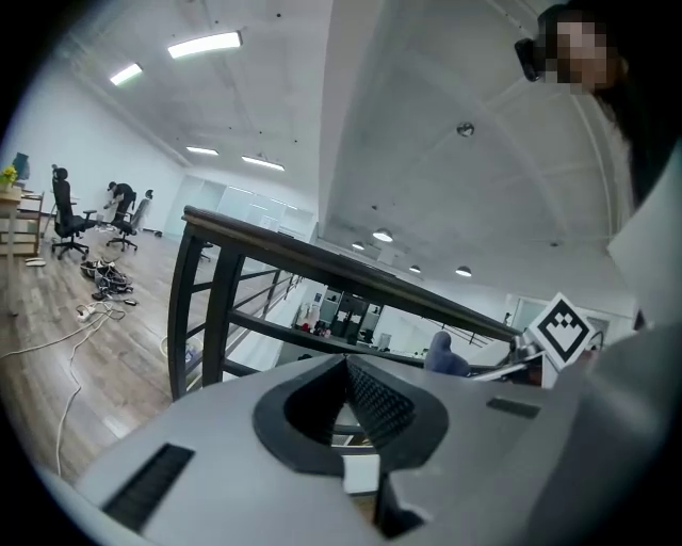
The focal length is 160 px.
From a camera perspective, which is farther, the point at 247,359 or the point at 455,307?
the point at 247,359

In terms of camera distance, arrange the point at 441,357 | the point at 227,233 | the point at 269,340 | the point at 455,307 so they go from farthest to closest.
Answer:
the point at 269,340, the point at 455,307, the point at 227,233, the point at 441,357

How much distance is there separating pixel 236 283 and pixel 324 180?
2425mm

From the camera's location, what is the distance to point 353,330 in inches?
366.98

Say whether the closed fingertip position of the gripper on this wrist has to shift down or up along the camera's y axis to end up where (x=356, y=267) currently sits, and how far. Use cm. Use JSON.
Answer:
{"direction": "up", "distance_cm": 7.3}

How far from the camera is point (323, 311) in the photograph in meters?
9.027

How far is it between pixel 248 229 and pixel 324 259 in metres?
0.209

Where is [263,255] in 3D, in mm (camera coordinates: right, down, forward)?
(-206, -49, 383)

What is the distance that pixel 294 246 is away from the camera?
39.1cm

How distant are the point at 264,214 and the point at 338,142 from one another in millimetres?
4359

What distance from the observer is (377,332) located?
9.407 m

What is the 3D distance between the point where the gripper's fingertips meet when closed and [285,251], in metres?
0.335

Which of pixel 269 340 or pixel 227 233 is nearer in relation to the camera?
pixel 227 233

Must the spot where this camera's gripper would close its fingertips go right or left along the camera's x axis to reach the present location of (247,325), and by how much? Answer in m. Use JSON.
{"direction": "left", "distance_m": 0.287}

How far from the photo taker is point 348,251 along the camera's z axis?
890.6 centimetres

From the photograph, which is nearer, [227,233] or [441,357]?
[441,357]

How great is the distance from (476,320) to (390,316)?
9.552 meters

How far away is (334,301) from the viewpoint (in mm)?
9132

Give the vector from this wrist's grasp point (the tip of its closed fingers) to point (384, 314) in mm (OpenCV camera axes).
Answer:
(2368, 2332, 9342)

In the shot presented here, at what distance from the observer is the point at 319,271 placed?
0.412m

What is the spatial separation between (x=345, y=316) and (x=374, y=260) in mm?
3604

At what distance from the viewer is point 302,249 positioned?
39.6 centimetres

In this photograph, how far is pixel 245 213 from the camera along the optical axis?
470.3cm

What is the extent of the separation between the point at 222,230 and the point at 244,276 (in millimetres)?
598

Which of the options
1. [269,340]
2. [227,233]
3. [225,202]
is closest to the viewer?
[227,233]

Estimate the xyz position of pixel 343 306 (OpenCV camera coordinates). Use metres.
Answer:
(-0.064, 1.846, 9.184)

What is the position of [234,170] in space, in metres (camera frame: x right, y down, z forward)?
(-3.962, -3.781, 4.566)
